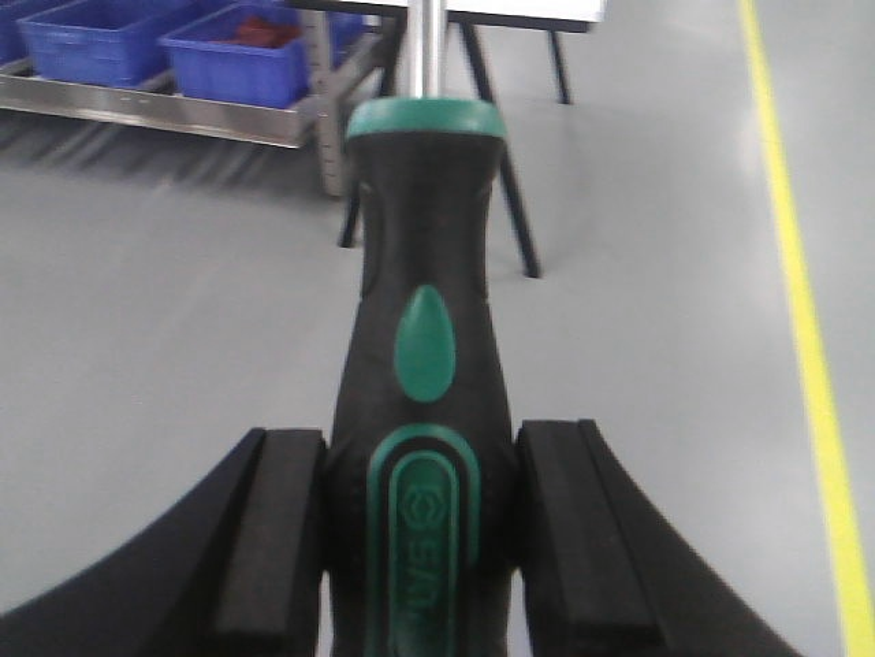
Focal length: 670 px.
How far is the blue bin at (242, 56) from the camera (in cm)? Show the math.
Real size ≈ 34.8 cm
Edge pixels: (170, 56), (305, 56)
Size in the image = 305 - 170 = 135 px
Distance = focal length * real size / size in the image = 670 * 34.8 / 135 = 172.7 cm
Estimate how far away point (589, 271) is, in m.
1.82
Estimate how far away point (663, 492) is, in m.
1.34
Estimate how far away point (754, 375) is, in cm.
155.8
